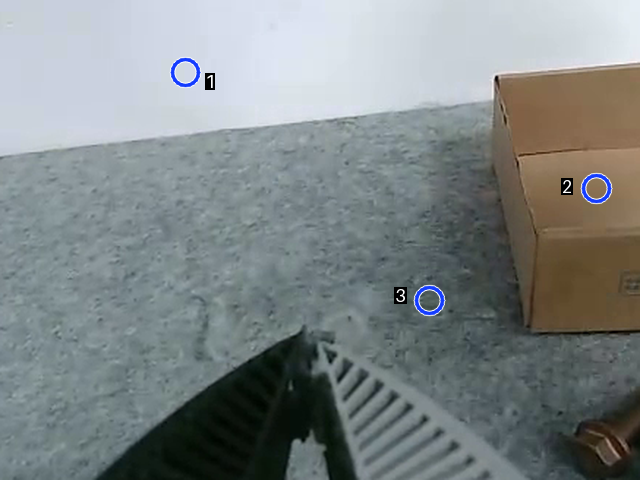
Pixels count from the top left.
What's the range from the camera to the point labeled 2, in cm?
Seen from the camera, the point labeled 2 lies at a depth of 34.5 cm.
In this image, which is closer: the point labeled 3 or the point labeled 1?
In the comparison between the point labeled 3 and the point labeled 1, the closer to the camera is the point labeled 3.
